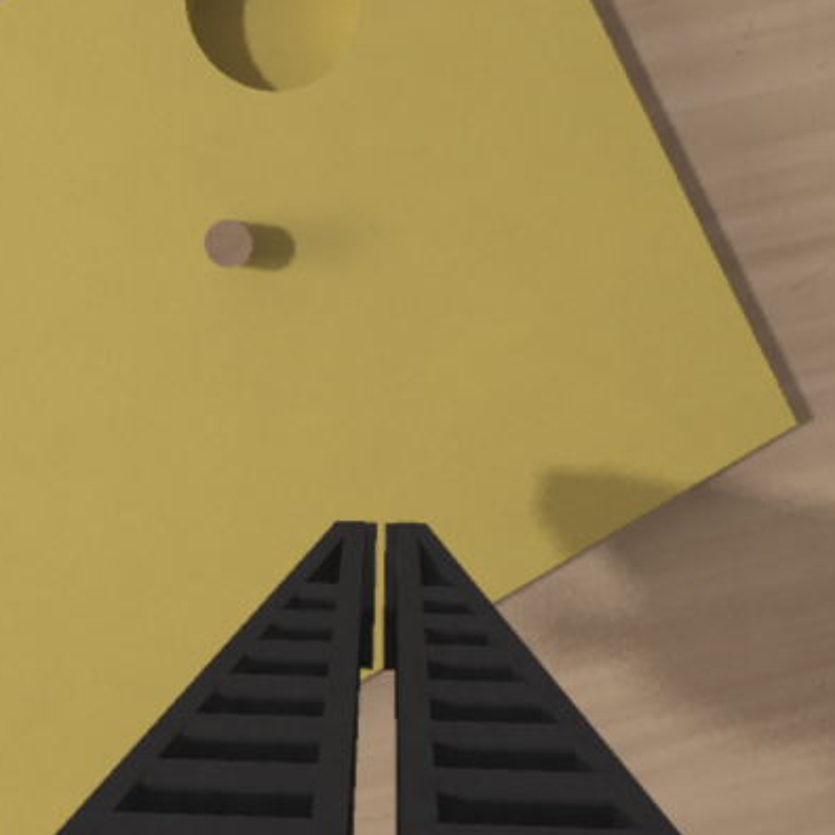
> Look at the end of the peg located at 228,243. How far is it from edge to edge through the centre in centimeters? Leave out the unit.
0.9
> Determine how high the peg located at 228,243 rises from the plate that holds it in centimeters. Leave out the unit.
1.1
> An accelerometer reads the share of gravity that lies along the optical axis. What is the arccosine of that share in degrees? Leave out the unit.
14
